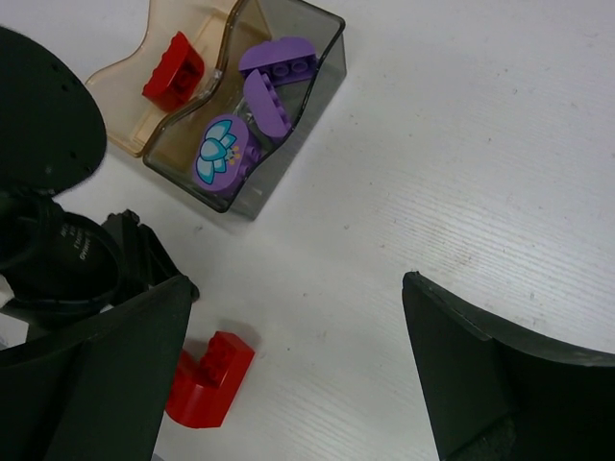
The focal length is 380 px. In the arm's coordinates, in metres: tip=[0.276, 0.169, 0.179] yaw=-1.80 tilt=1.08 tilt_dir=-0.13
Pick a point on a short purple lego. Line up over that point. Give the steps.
Short purple lego: at (286, 60)
Going straight down, the gripper lands at: (340, 295)
Gap right in the picture ~ -0.031 m
Gap up in the picture ~ 0.183 m
Picture right, in the arm's axes = (cos(yaw), sin(yaw)) = (cos(-1.80), sin(-1.80)) = (-0.227, -0.974)
Picture up, in the arm's axes = (-sin(yaw), cos(yaw)) = (0.974, -0.227)
Move = gap right * picture right + gap up * picture up = -0.031 * (-0.227, -0.974) + 0.183 * (0.974, -0.227) = (0.185, -0.011) m
Target = tip + move = (0.276, 0.169) + (0.185, -0.011) = (0.461, 0.158) m
Distance to move = sqrt(0.185**2 + (-0.011)**2) = 0.185 m
Already lined up (within 0.02 m)? 0.185 >= 0.02, so no
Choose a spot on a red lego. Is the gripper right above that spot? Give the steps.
Red lego: at (206, 386)
Going straight down, the gripper lands at: (340, 295)
Gap right in the picture ~ -0.095 m
Gap up in the picture ~ -0.064 m
Picture right, in the arm's axes = (cos(yaw), sin(yaw)) = (cos(-1.80), sin(-1.80)) = (-0.227, -0.974)
Picture up, in the arm's axes = (-sin(yaw), cos(yaw)) = (0.974, -0.227)
Move = gap right * picture right + gap up * picture up = -0.095 * (-0.227, -0.974) + (-0.064) * (0.974, -0.227) = (-0.041, 0.107) m
Target = tip + move = (0.276, 0.169) + (-0.041, 0.107) = (0.235, 0.276) m
Distance to move = sqrt((-0.041)**2 + 0.107**2) = 0.115 m
Lined up (within 0.02 m)? 0.115 >= 0.02, so no
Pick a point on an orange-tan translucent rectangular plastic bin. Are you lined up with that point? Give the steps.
Orange-tan translucent rectangular plastic bin: at (129, 125)
Going straight down, the gripper lands at: (340, 295)
Gap right in the picture ~ -0.189 m
Gap up in the picture ~ 0.158 m
Picture right, in the arm's axes = (cos(yaw), sin(yaw)) = (cos(-1.80), sin(-1.80)) = (-0.227, -0.974)
Picture up, in the arm's axes = (-sin(yaw), cos(yaw)) = (0.974, -0.227)
Move = gap right * picture right + gap up * picture up = -0.189 * (-0.227, -0.974) + 0.158 * (0.974, -0.227) = (0.197, 0.148) m
Target = tip + move = (0.276, 0.169) + (0.197, 0.148) = (0.473, 0.317) m
Distance to move = sqrt(0.197**2 + 0.148**2) = 0.246 m
Lined up (within 0.02 m)? 0.246 >= 0.02, so no
